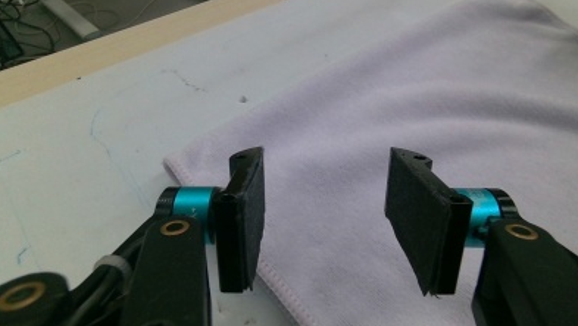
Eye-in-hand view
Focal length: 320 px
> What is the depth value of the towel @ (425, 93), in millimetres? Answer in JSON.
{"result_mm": 238}
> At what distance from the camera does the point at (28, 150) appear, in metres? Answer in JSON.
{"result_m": 0.196}
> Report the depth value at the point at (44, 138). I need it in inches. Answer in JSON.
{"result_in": 7.9}
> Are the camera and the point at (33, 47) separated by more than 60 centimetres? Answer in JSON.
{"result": true}
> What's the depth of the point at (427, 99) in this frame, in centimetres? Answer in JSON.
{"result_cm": 23.5}
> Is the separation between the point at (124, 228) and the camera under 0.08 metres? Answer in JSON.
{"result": false}
